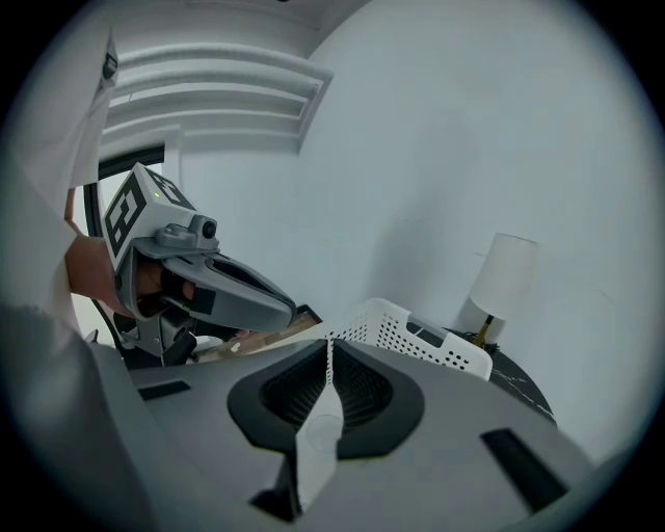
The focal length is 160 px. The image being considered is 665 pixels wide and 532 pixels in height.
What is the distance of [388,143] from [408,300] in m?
0.69

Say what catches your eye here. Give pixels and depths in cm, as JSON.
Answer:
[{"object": "basket", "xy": [416, 331], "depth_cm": 27.7}]

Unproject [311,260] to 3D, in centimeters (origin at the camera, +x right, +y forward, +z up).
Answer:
(-19.2, 130.9, 3.1)

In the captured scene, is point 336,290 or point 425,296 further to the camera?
point 336,290

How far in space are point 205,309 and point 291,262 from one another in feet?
4.59

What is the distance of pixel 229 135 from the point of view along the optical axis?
2.679ft

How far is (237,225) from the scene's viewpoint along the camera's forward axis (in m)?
1.09

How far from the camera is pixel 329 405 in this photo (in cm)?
28.2

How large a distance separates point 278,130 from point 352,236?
107.8cm

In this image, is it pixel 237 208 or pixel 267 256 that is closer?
pixel 237 208

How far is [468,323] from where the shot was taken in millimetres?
441

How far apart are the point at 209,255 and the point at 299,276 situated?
4.755 ft

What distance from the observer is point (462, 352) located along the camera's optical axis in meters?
0.20

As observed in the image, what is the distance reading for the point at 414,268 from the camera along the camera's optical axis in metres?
0.60

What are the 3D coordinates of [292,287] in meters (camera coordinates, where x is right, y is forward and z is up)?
(-0.421, 1.552, -0.237)

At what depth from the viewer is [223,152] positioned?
84.6 centimetres

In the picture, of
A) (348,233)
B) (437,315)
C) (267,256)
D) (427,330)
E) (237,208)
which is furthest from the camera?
(267,256)

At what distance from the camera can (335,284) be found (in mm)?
1079
